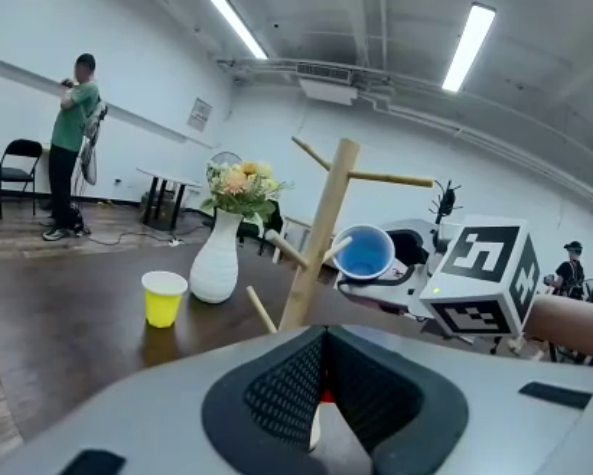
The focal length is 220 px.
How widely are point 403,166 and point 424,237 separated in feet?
11.060

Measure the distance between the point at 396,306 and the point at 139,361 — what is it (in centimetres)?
33.1

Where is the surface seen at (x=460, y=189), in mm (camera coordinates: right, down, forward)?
(2486, -692, 2719)

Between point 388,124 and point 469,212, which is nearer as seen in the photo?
point 469,212

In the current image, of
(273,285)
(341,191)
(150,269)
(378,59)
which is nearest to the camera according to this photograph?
(341,191)

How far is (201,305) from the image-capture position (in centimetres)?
43.5

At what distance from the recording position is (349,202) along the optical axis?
3.346 meters

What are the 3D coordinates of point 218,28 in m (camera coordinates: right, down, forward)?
(-1.309, -3.186, 2.456)

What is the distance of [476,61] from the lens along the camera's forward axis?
1747mm

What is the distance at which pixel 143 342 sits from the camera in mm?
284

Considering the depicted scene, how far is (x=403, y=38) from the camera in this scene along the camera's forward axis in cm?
193.3

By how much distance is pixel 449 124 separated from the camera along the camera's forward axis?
2311 millimetres

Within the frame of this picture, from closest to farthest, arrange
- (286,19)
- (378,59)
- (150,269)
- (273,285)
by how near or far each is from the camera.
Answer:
1. (150,269)
2. (273,285)
3. (286,19)
4. (378,59)

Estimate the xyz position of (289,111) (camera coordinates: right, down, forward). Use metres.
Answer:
(-0.170, -2.312, 3.656)

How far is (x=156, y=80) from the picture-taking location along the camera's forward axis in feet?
8.431

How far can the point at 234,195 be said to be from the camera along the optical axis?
401mm

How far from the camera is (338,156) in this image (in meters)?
0.185

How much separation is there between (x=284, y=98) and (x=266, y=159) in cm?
124.8

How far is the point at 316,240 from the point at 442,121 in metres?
3.276

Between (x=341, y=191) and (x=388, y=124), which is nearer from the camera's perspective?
(x=341, y=191)

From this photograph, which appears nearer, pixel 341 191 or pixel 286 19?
pixel 341 191

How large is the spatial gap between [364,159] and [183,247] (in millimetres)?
3199

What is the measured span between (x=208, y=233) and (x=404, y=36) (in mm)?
4011
